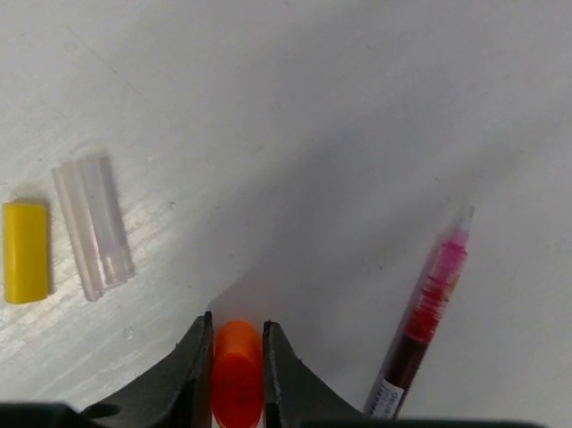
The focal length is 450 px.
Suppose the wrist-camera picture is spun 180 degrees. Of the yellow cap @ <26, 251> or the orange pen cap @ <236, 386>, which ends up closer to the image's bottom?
The yellow cap.
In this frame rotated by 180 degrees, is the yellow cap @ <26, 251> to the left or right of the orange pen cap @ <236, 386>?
Right.
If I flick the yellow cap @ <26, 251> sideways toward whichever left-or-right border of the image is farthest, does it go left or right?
Right.
